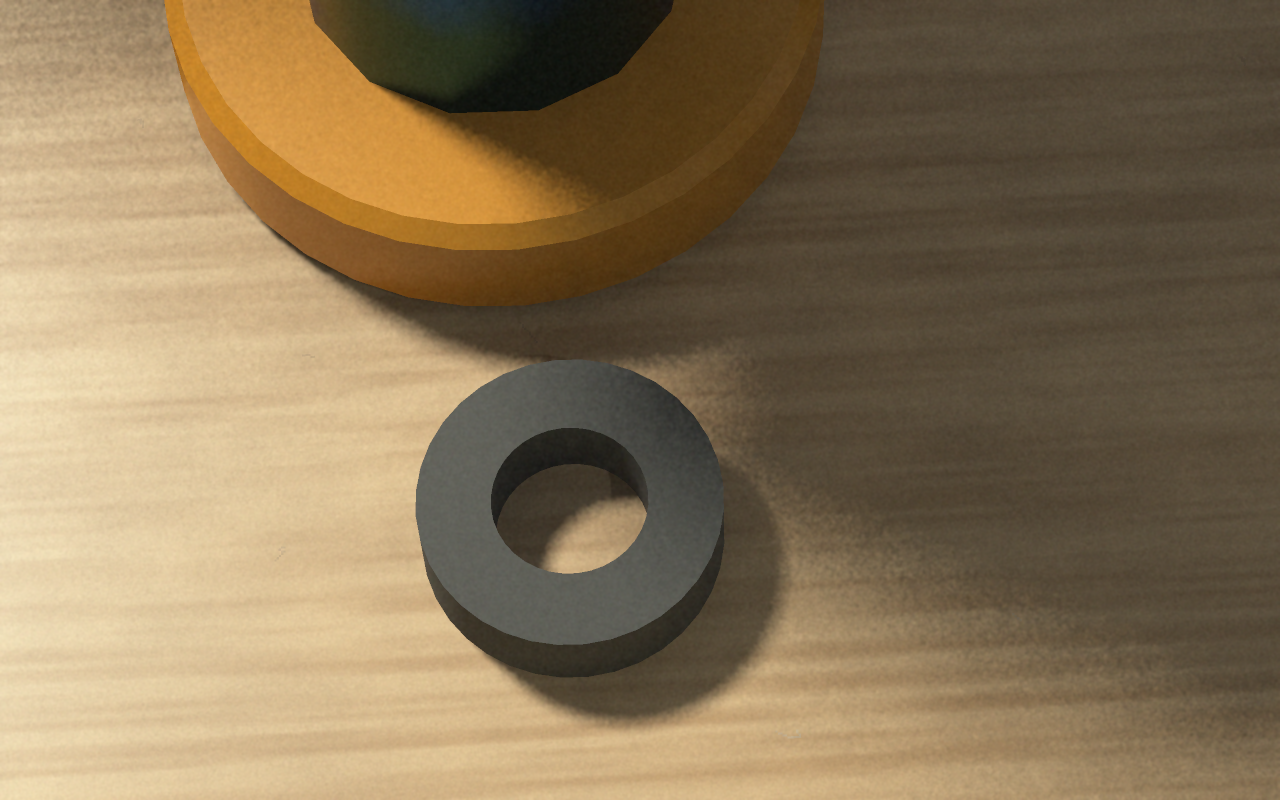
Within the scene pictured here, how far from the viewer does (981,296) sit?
0.879 m

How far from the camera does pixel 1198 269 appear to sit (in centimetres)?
88.1

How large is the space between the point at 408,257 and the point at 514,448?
0.047 meters

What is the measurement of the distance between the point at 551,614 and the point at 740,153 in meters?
0.106

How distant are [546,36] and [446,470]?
0.297 feet

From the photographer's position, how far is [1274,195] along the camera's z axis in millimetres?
887

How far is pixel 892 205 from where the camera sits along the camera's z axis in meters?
0.889

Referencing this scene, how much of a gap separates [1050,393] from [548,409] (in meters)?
0.107

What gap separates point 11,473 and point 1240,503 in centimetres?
25.6

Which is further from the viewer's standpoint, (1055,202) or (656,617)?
(1055,202)

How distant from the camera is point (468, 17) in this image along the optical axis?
2.702ft

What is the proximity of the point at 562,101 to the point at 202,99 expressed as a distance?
0.248ft

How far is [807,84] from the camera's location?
887 millimetres

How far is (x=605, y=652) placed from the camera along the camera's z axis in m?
0.836

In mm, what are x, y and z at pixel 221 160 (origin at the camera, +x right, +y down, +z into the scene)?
(-89, -51, 882)

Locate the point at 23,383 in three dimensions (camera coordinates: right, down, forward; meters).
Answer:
(-0.130, -0.003, 0.876)

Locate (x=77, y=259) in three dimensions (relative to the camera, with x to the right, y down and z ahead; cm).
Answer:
(-12.0, -3.0, 88.8)

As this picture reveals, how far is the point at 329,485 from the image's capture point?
865 millimetres

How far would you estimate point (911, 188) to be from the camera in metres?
0.890
